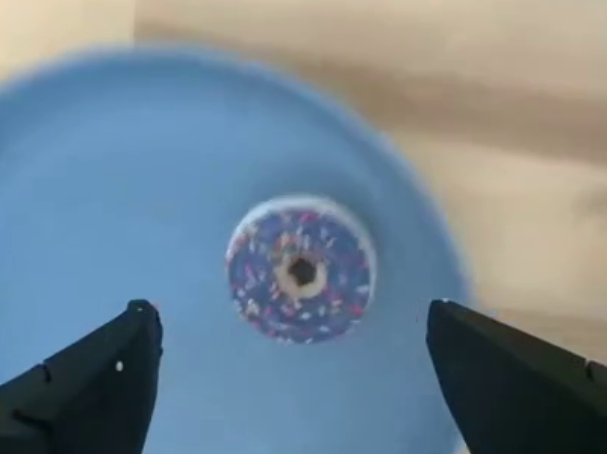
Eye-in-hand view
breadth of the dark blue sprinkled donut ... 1.9 inches.
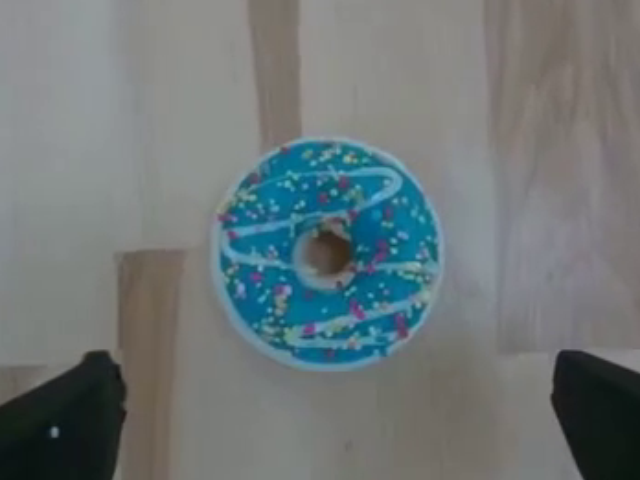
breadth of the blue donut ... 1.8 inches.
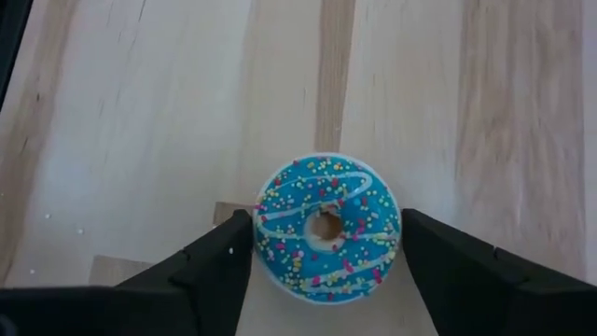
breadth of the small donut ... 1.8 inches.
